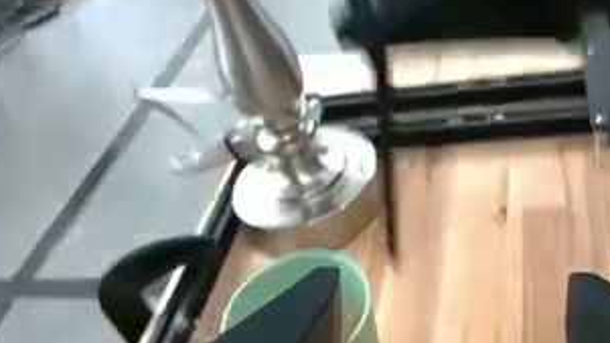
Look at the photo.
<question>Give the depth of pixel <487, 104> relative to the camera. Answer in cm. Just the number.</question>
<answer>59.0</answer>
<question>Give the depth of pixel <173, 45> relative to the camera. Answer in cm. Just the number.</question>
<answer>311.5</answer>
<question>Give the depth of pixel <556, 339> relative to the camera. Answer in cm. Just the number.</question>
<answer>39.9</answer>
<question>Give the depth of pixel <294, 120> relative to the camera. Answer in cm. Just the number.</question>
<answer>51.3</answer>
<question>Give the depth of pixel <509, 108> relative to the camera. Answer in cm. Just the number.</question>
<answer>57.5</answer>
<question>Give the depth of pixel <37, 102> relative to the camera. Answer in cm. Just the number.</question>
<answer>307.5</answer>
